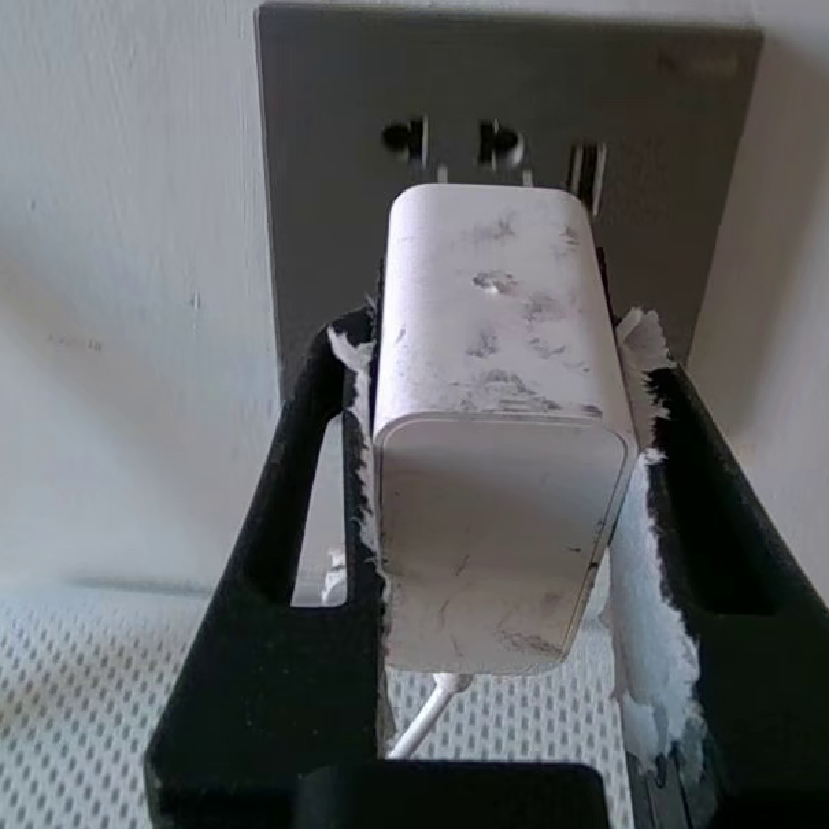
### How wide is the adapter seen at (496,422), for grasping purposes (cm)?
roughly 2.9 centimetres

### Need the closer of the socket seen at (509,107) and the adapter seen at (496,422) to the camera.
Looks like the adapter.

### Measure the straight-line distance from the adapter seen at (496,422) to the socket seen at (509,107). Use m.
It comes to 0.095 metres.

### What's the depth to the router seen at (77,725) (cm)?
The camera is 22.2 centimetres from the router seen at (77,725).

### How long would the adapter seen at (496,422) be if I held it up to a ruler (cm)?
Looks like 6.8 centimetres.

